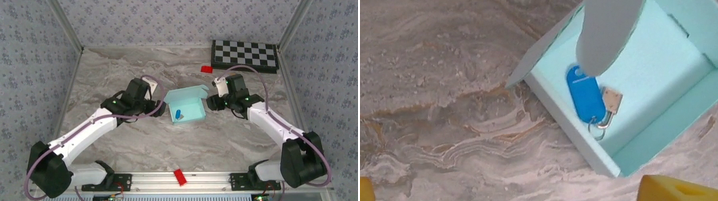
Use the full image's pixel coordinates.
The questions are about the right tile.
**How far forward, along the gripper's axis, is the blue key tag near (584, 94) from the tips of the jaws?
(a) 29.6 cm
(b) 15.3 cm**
b

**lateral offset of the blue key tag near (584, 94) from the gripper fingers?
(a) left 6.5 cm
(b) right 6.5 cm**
b

